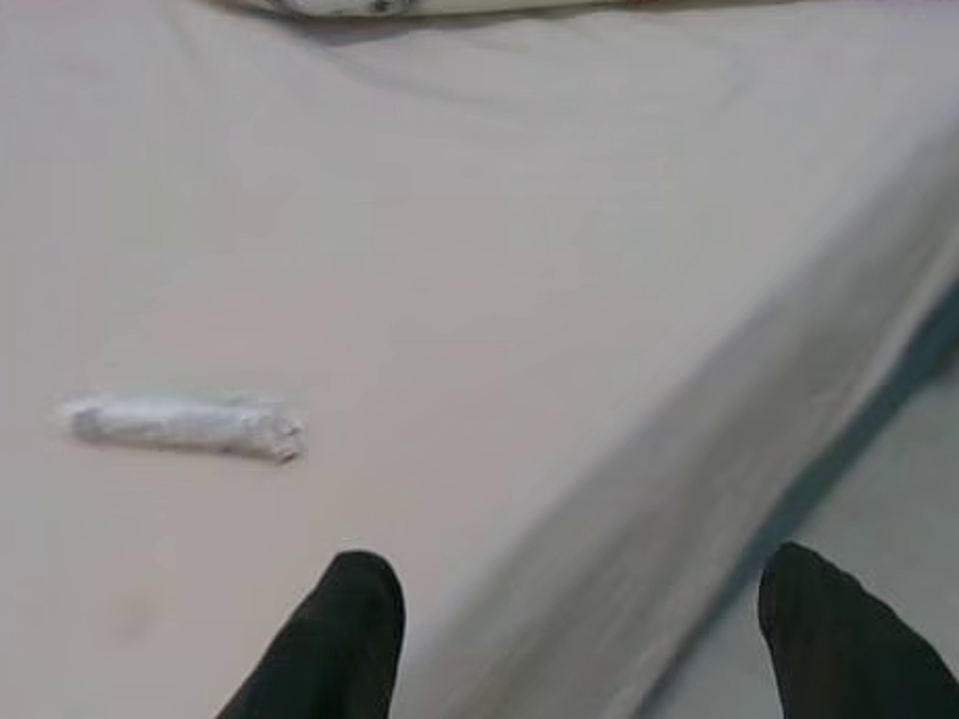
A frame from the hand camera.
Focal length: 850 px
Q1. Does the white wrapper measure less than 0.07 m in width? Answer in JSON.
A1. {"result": true}

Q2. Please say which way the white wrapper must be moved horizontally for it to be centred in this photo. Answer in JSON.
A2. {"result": "right"}

